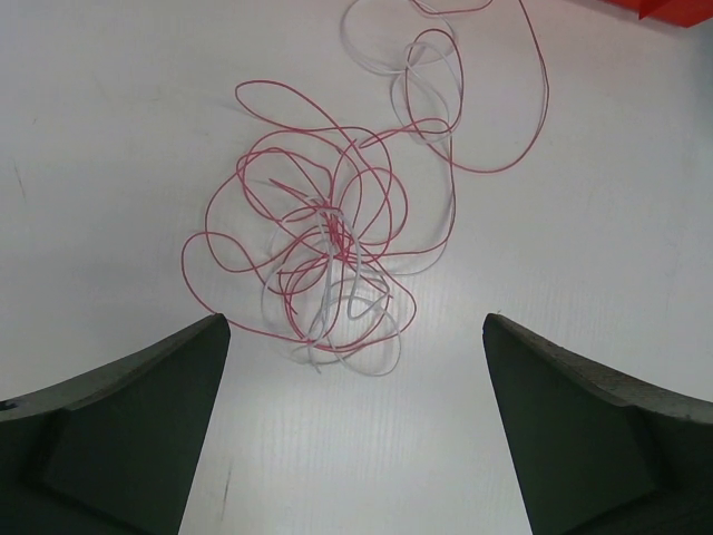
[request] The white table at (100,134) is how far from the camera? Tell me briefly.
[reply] Estimated at 0.261 metres.
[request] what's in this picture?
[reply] Thin red and white wires lie in a messy tangle on a pale surface, with two dark gripper fingers in the foreground and part of a red object at the top right.
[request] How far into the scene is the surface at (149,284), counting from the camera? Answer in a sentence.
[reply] I'd estimate 0.269 metres.
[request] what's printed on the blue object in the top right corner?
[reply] that object is red, not blue, and no print is visible on it
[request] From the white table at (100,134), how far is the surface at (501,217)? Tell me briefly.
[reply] Straight line: 0.274 metres.
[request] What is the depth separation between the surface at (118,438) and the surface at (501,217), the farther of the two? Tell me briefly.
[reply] Roughly 0.239 metres.
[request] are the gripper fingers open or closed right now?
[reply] open
